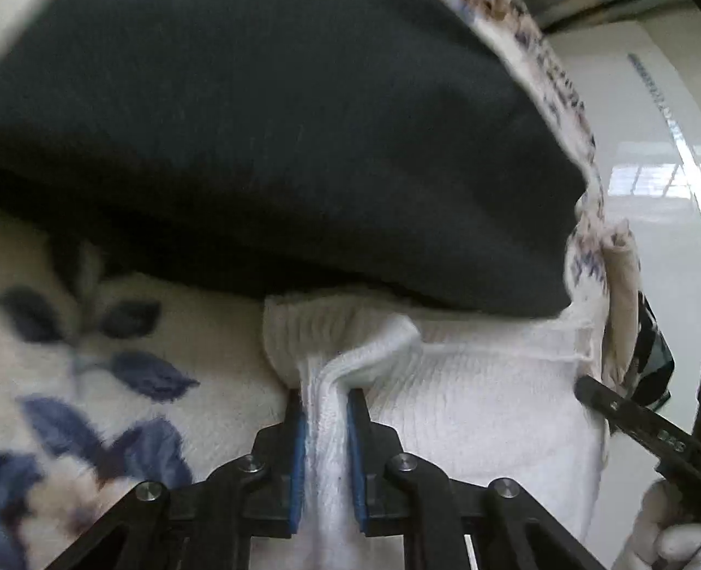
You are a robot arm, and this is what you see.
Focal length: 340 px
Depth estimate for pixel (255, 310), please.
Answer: 4.1 in
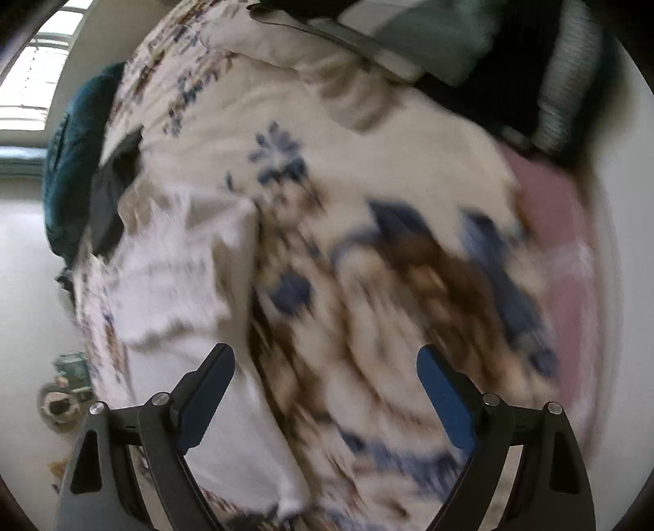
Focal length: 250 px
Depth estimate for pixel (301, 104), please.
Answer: 8.9 in
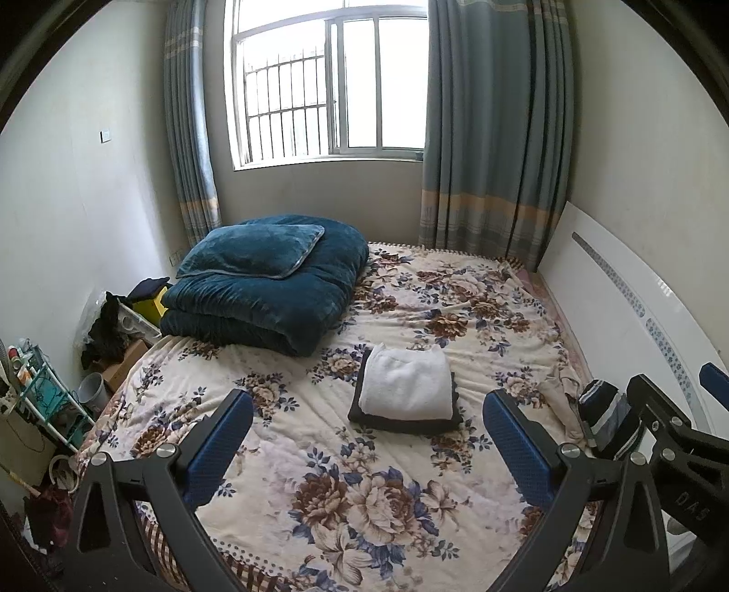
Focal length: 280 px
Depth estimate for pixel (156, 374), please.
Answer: 32.5 in
